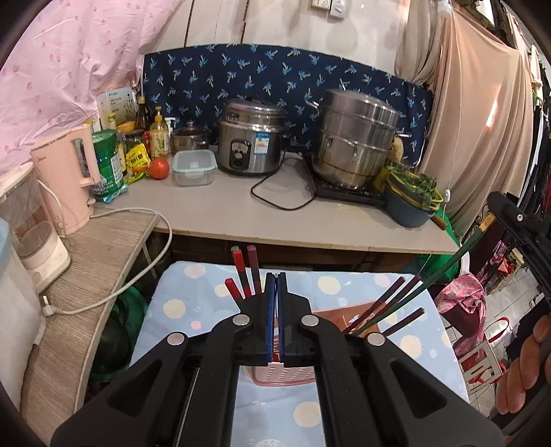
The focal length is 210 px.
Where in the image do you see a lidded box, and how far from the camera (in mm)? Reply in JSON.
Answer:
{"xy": [195, 169], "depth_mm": 613}

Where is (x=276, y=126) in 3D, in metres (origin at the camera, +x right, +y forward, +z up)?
(0.000, 0.685, 0.336)

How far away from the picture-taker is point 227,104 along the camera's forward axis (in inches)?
25.26

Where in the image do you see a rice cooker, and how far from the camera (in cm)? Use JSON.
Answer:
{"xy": [251, 138], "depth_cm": 65.3}

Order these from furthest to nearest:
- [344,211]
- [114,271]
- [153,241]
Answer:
1. [344,211]
2. [153,241]
3. [114,271]

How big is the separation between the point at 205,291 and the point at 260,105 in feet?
1.94

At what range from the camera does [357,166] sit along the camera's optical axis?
0.63 metres

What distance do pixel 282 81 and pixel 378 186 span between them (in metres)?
0.60

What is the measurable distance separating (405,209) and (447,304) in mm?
617

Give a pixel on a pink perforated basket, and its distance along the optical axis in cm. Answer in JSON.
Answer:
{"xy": [286, 375], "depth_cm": 23.1}

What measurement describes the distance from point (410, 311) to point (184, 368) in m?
0.53

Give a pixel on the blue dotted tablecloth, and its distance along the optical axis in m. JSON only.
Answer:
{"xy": [193, 303], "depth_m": 0.377}

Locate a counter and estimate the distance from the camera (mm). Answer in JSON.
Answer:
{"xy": [241, 213], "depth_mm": 574}

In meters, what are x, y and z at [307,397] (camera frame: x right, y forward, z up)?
(0.051, 0.255, -0.283)

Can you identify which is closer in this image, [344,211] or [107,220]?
[107,220]

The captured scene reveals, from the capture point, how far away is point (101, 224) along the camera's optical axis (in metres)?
0.40

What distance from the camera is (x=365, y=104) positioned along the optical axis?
51.7 cm

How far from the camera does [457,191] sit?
3.032 feet

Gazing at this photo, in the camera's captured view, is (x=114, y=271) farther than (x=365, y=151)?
No

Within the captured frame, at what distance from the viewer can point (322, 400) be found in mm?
44

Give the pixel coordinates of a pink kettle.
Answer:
(65, 179)

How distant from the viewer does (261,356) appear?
6.4cm

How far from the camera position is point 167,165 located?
657mm
